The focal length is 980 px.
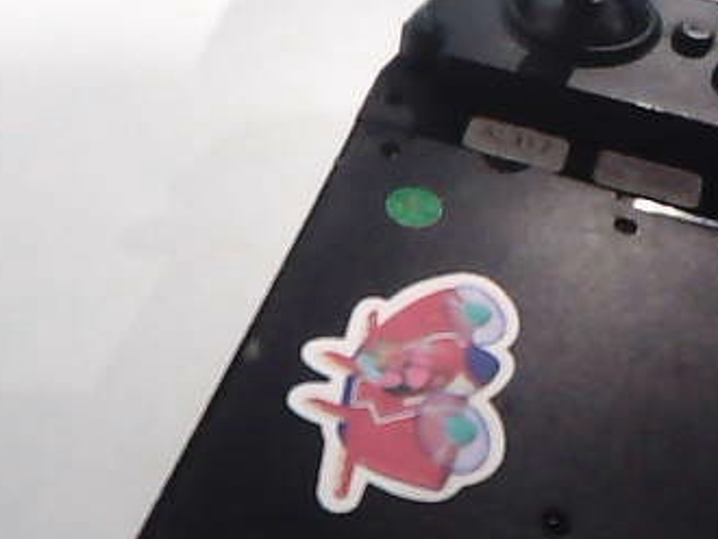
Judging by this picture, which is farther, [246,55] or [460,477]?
[246,55]

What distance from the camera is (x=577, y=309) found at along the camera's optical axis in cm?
16.9

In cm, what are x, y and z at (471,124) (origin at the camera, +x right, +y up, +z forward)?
(2.2, 2.8, 19.9)

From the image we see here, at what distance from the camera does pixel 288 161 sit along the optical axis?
8.73 inches

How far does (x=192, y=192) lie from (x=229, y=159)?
13 millimetres

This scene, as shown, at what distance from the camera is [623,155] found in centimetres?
19.8

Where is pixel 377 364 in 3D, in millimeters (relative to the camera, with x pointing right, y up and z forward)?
(3, -15, 156)

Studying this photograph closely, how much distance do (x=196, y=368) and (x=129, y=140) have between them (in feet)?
0.194

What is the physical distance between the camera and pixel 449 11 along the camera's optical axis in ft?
0.675

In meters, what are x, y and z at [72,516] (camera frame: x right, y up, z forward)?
(-0.047, -0.040, 0.158)

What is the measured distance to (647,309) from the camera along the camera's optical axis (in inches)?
6.75

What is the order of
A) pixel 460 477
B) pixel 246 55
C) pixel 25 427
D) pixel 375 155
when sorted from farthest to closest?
pixel 246 55 → pixel 375 155 → pixel 25 427 → pixel 460 477

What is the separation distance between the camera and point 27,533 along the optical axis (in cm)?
15.4

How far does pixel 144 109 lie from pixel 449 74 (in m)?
0.068

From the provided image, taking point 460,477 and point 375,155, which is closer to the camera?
point 460,477

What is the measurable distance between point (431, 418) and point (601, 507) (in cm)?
2.8

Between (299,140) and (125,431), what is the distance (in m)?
0.085

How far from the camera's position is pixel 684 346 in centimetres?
16.6

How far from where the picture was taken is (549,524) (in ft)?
0.462

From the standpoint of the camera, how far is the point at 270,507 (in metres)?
0.136

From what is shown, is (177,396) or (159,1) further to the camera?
(159,1)

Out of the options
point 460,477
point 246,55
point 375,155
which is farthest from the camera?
point 246,55

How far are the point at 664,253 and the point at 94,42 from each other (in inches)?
5.30
